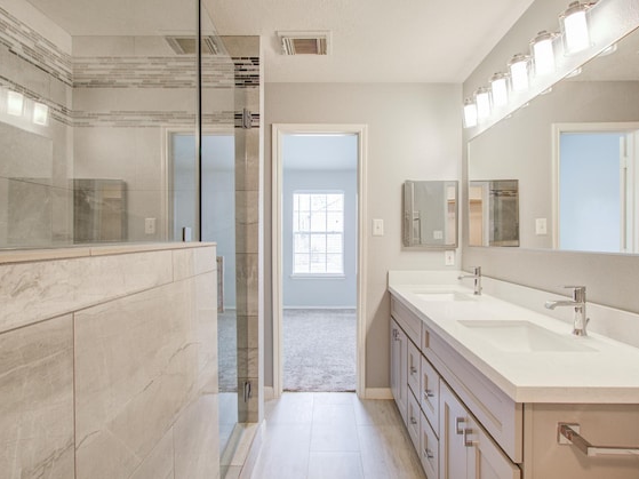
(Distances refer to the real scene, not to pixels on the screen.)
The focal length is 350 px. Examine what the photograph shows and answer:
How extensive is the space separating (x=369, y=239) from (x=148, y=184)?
1.76 metres

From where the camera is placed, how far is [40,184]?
70cm

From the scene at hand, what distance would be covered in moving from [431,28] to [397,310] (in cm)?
172

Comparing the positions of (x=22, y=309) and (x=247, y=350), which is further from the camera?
(x=247, y=350)

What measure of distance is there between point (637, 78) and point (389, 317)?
1915 mm

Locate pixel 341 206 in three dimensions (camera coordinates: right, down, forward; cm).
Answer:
(39, -58, 606)

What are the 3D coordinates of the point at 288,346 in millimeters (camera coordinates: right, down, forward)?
(-347, 1222, 3944)

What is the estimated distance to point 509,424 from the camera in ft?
2.89

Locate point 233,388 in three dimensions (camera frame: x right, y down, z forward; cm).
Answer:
(-48, 83, 194)

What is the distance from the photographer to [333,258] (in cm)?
610

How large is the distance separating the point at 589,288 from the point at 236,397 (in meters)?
1.81

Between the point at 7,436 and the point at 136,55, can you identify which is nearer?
the point at 7,436

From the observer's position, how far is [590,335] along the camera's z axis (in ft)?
4.11

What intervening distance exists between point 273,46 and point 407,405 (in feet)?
7.54

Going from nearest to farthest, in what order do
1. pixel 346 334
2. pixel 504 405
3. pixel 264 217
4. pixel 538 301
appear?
1. pixel 504 405
2. pixel 538 301
3. pixel 264 217
4. pixel 346 334

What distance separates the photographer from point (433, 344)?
5.05 ft

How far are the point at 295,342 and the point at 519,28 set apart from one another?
3561 millimetres

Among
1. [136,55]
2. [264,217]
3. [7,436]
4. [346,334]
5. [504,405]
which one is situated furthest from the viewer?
[346,334]

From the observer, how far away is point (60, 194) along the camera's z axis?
29.3 inches

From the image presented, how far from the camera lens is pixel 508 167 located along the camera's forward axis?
193 centimetres

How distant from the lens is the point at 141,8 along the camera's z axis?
43.6 inches

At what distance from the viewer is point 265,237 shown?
8.40ft

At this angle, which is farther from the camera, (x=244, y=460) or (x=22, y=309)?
(x=244, y=460)
